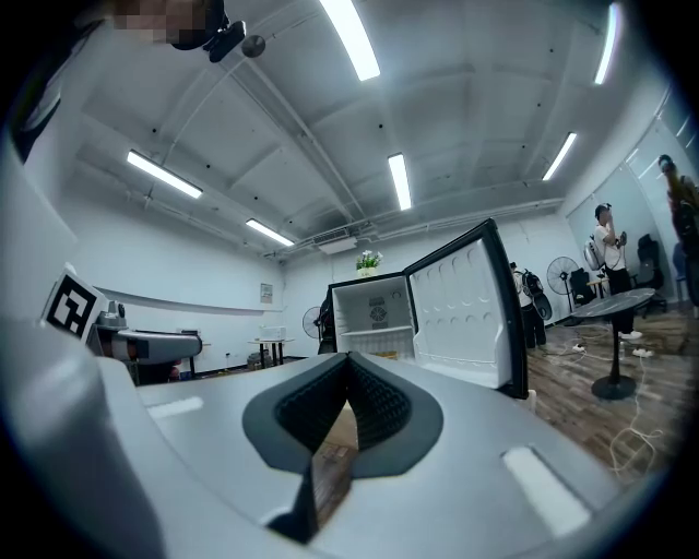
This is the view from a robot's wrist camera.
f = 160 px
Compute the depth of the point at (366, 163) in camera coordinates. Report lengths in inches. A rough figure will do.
Looks like 102 in.
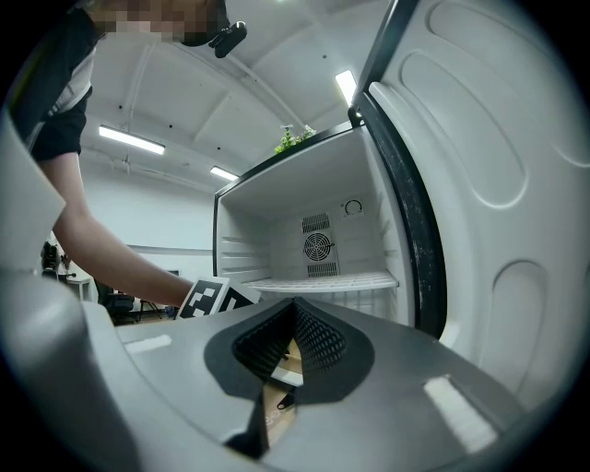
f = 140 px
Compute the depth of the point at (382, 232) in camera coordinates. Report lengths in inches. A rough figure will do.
Looks like 10 in.
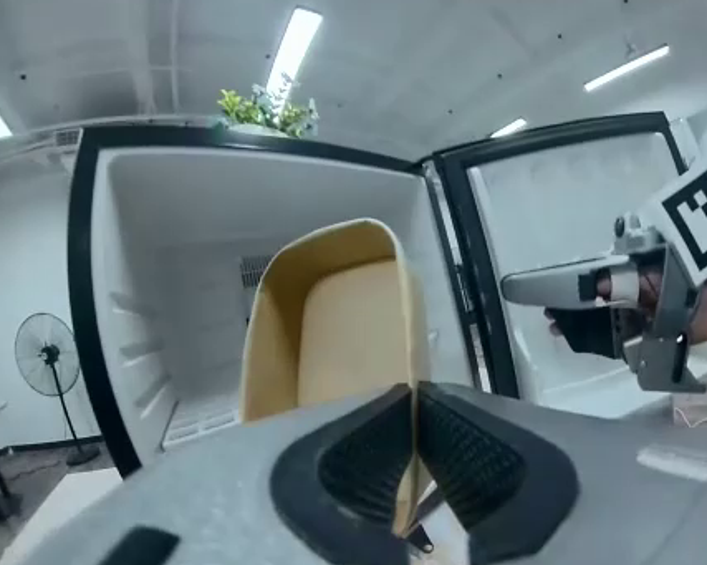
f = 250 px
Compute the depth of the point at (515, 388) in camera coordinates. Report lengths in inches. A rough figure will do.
Looks like 11 in.
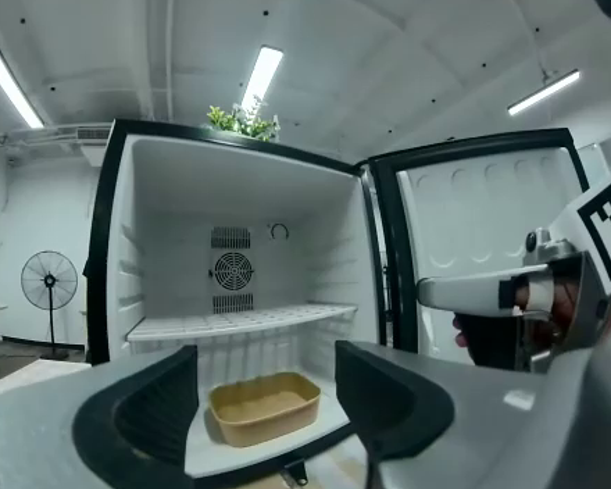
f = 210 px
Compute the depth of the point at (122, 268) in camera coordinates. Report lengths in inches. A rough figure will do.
Looks like 7 in.
